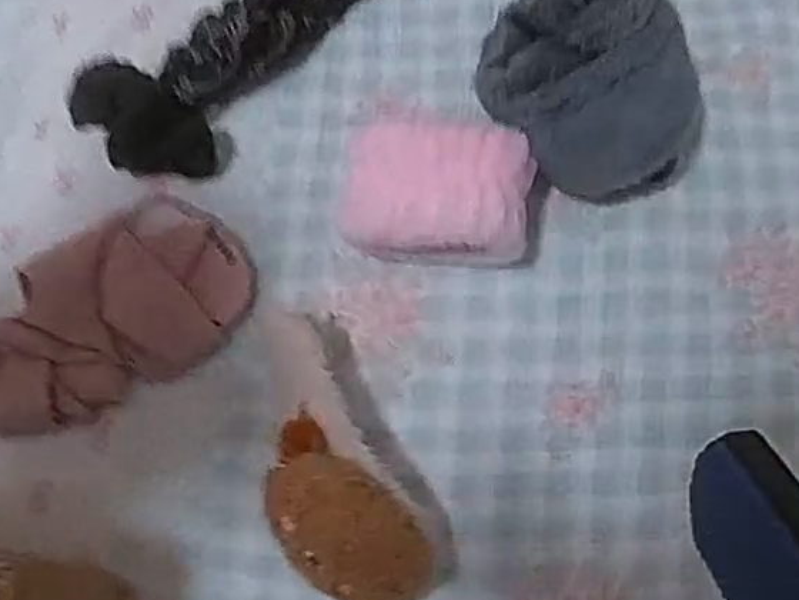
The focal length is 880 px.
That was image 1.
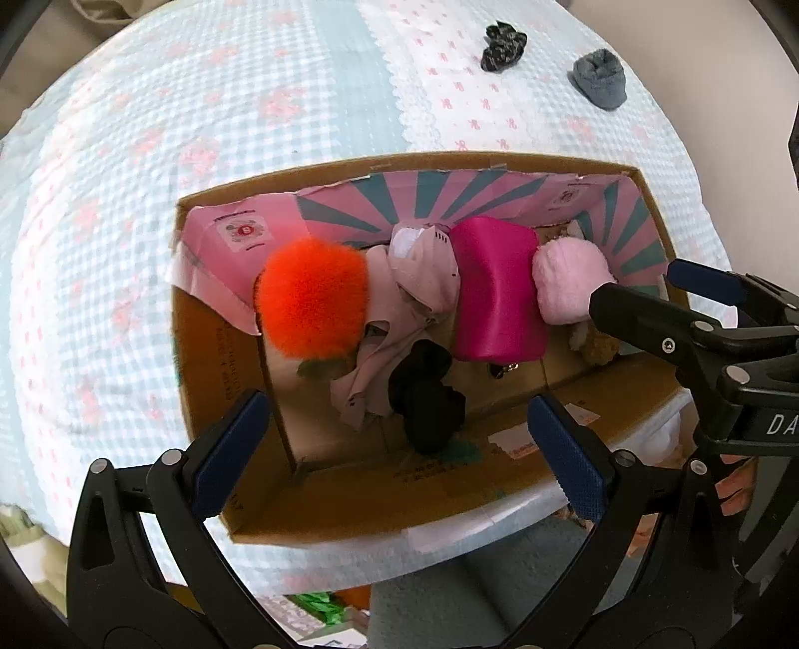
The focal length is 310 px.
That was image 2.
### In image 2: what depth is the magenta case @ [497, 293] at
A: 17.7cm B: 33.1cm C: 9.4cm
A

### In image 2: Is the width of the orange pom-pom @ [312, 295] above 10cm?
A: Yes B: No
B

